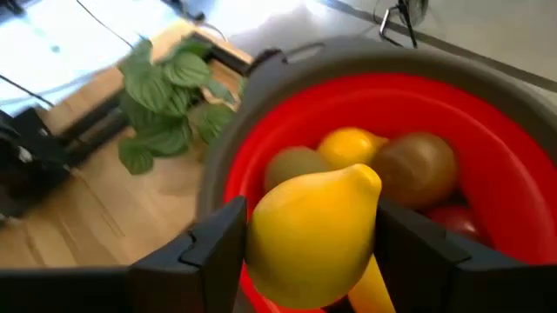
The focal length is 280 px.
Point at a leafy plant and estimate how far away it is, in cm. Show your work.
Pixel: (167, 109)
Edge pixels: (138, 43), (186, 149)
Size in pixels = √((186 − 138)² + (149 − 43)²) = 116 px
Physical size ≈ 14.8 cm
Depth = focal length × physical size ÷ size in pixels = 280 × 14.8 ÷ 116 = 35.7 cm
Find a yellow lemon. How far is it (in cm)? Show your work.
Pixel: (312, 222)
Edge pixels: (248, 225), (372, 242)
Size in pixels = √((372 − 248)² + (242 − 225)²) = 125 px
Physical size ≈ 4.1 cm
Depth = focal length × physical size ÷ size in pixels = 280 × 4.1 ÷ 125 = 9.2 cm
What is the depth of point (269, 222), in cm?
9.1
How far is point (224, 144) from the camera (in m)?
0.172
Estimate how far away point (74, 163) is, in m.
0.452
